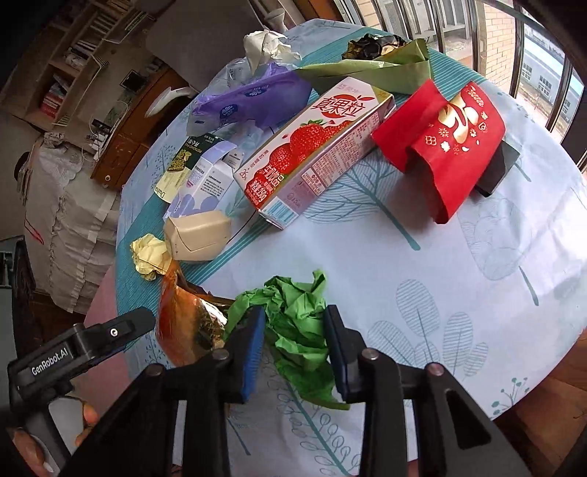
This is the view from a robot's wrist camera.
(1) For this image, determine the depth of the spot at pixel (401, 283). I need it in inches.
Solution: 5.2 in
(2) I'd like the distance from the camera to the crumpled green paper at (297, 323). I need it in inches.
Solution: 4.2 in
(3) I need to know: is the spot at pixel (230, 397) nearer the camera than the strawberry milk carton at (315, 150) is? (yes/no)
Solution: Yes
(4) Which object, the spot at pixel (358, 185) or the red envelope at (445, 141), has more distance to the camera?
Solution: The spot at pixel (358, 185)
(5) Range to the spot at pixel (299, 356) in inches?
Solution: 4.0 in
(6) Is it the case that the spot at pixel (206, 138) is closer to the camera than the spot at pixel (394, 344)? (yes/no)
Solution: No
